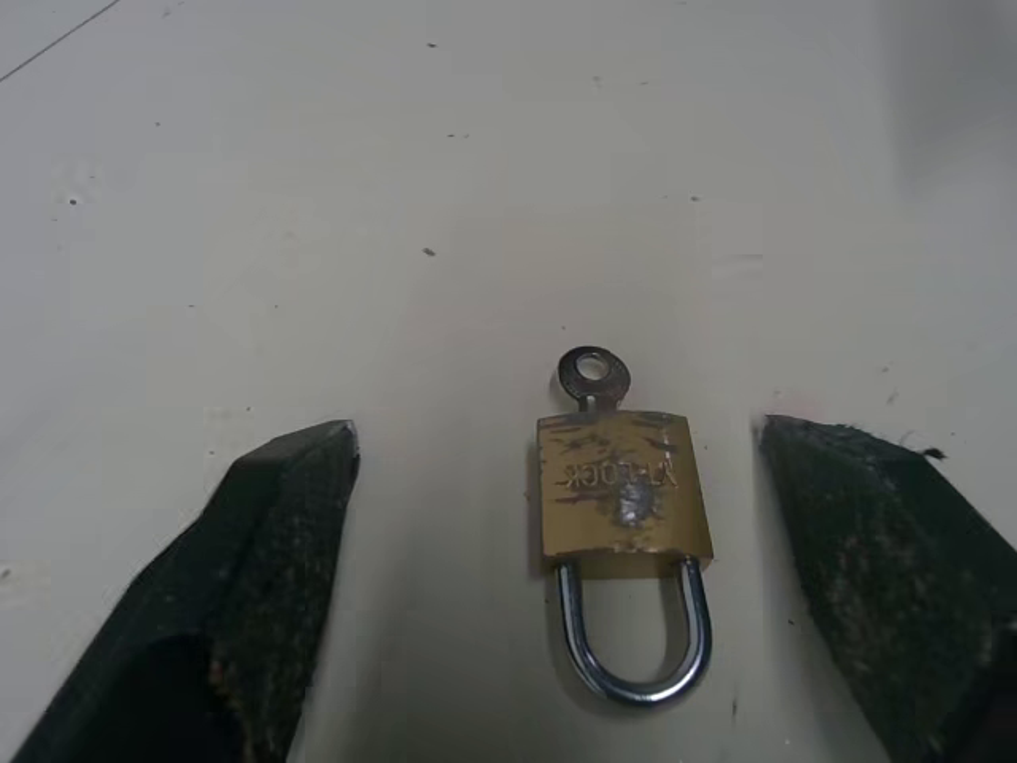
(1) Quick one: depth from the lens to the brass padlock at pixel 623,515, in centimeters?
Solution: Approx. 8.6 cm.
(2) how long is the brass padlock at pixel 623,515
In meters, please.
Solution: Approx. 0.054 m.
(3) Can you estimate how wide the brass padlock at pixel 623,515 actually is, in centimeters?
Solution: Approx. 2.3 cm.
